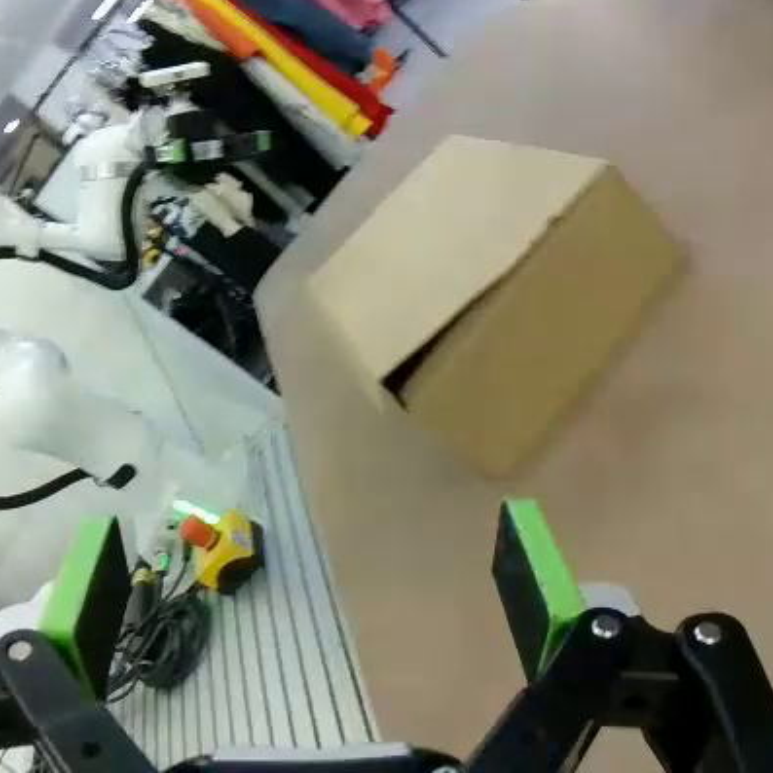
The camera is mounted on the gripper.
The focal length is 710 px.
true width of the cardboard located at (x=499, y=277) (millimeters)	180
